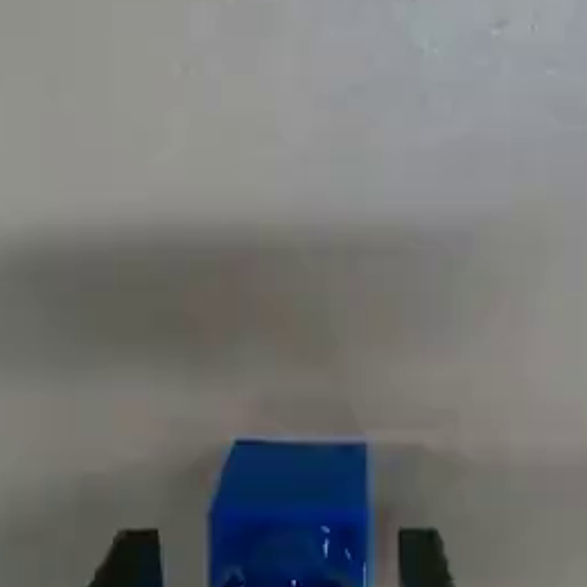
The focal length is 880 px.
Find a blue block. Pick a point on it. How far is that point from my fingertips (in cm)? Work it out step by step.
Where the fingertips would meet: at (284, 565), depth ≈ 15.6 cm
Blue block: at (287, 567), depth ≈ 14.8 cm
Ahead = object depth - fingertip depth = 14.8 - 15.6 = -0.8 cm
Right of the fingertips ≈ 0.1 cm
Down from the fingertips ≈ -0.2 cm
Total distance = √(ahead² + right² + down²) = √((-0.8)² + 0.1² + (-0.2)²) = 0.8 cm
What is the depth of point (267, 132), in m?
0.188
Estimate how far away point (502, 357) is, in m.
0.193
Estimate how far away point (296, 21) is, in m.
0.185
